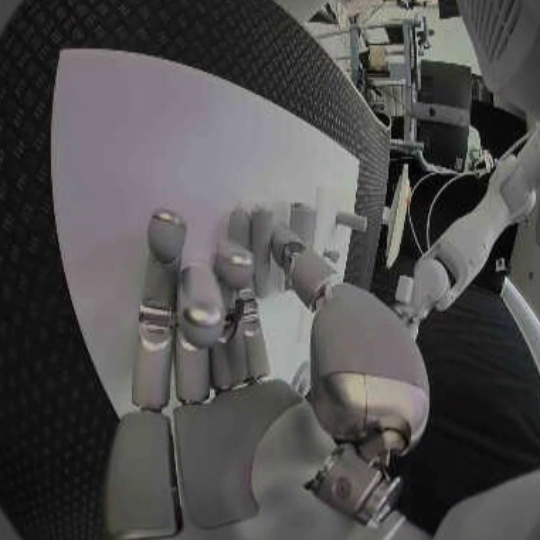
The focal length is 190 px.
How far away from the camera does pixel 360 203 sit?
0.36m

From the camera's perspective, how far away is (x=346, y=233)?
32.2 centimetres

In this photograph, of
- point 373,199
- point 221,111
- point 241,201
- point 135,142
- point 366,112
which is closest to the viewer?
point 135,142

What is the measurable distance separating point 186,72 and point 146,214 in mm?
71

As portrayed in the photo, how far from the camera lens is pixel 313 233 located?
0.17 metres

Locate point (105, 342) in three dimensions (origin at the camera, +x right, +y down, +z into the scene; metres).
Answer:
(-0.094, 0.033, 0.081)

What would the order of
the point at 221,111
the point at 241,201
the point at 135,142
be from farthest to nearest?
the point at 241,201
the point at 221,111
the point at 135,142

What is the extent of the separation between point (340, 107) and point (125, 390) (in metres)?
0.34

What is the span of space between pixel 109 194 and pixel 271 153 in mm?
119

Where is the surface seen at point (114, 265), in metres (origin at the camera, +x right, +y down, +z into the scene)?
(-0.082, -0.002, 0.080)

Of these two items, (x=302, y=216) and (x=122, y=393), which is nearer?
(x=122, y=393)

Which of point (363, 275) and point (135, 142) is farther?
point (363, 275)

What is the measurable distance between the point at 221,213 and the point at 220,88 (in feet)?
0.23

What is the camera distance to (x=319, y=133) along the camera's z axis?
192mm

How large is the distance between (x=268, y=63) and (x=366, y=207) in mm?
362

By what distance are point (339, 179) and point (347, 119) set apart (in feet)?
0.29

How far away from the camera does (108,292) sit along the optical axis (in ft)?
0.26

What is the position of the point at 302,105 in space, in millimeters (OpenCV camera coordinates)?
(33, -133, 163)

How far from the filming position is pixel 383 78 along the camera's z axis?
32.79 inches

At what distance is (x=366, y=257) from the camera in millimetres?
507

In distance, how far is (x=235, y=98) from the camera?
110 mm

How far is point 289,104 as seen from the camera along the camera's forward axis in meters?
0.15
